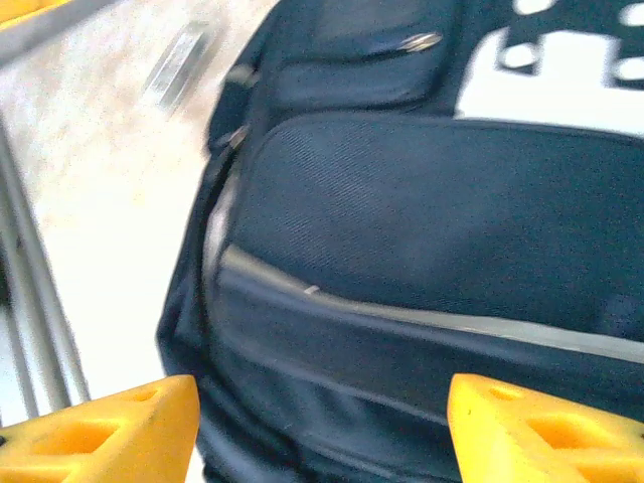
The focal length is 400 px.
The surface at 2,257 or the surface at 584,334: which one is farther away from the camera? The surface at 2,257 sits farther back.
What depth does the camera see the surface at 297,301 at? Roughly 21.3cm.
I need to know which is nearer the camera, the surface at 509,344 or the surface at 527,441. The surface at 527,441, by the look of it.
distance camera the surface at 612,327 That's 17.4cm.
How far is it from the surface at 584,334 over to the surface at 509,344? approx 3.4cm
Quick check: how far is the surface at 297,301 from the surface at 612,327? It comes to 14.8cm.
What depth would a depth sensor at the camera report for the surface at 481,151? That's 21.2cm.
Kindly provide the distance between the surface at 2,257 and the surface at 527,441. That's roughly 46.3cm.
